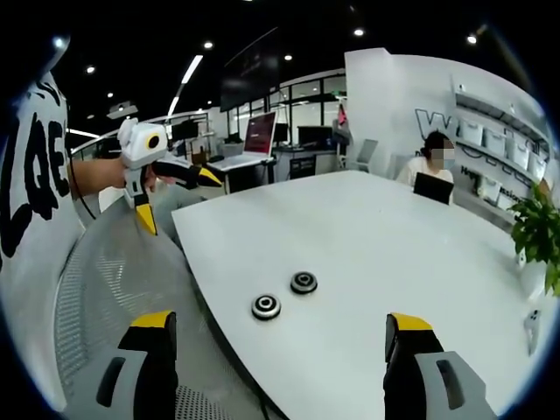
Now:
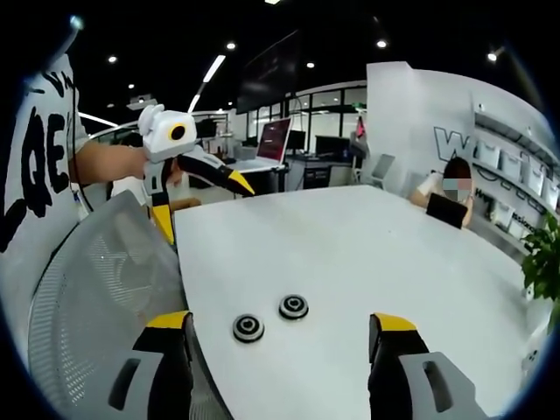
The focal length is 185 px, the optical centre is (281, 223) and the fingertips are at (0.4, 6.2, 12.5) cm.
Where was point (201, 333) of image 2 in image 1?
[221, 318]
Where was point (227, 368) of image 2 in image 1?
[252, 347]
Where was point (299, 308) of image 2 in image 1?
[309, 283]
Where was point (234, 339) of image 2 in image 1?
[253, 318]
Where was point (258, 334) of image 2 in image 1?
[275, 310]
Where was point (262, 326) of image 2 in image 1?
[279, 303]
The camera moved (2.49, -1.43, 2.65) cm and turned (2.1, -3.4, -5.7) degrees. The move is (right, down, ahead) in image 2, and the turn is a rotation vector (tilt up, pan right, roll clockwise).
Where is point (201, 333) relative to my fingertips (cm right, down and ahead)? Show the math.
Same point in image 1: (221, 318)
Lens distortion: too large to triangulate
Depth ≈ 21.2 cm
Right of the camera ≈ -11.5 cm
Down from the camera ≈ 15.8 cm
From the fingertips = (right, down, depth) - fingertips = (-11.5, 15.8, 21.2) - (0.4, 6.2, 12.5) = (-11.9, 9.6, 8.7) cm
Between the fingers? no
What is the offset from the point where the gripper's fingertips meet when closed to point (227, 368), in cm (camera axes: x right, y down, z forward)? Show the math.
Same point in image 1: (252, 347)
Lens distortion: too large to triangulate
Depth ≈ 17.1 cm
Right of the camera ≈ -6.7 cm
Down from the camera ≈ 18.3 cm
From the fingertips = (right, down, depth) - fingertips = (-6.7, 18.3, 17.1) - (0.4, 6.2, 12.5) = (-7.1, 12.1, 4.6) cm
Between the fingers? no
